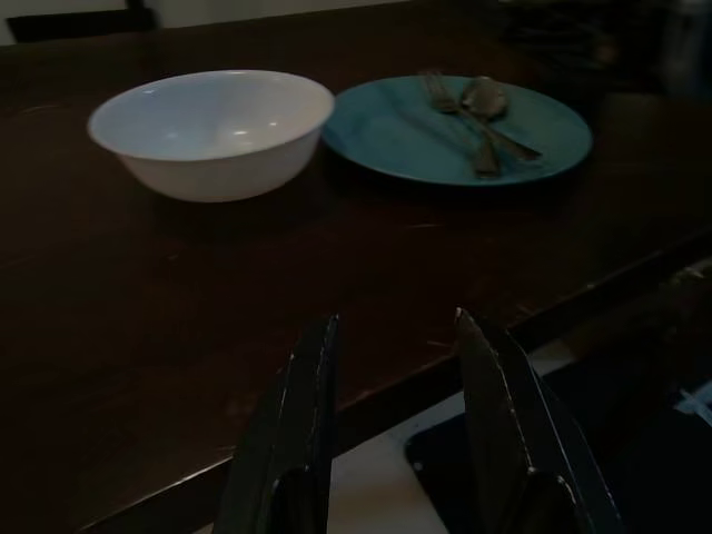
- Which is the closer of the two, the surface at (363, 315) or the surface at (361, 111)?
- the surface at (363, 315)
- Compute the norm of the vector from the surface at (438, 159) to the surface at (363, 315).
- approx. 16.2 cm
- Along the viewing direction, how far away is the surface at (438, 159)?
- approx. 33.1 cm
